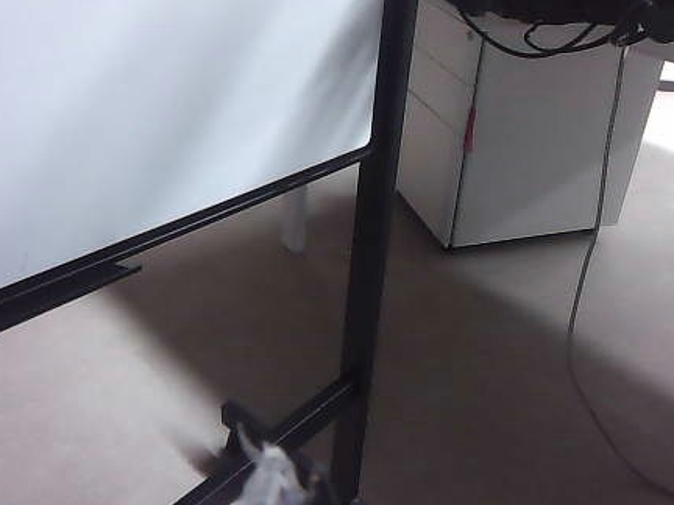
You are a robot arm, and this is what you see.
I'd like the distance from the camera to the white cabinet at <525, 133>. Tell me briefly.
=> 1.68 m.
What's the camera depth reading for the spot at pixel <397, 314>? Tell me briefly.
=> Close to 1.64 m.
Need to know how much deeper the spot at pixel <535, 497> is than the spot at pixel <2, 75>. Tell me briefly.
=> About 0.79 m.
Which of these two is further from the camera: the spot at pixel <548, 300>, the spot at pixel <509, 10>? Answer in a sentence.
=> It's the spot at pixel <548, 300>.
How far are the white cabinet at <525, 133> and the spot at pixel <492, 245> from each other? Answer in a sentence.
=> That's roughly 0.35 m.
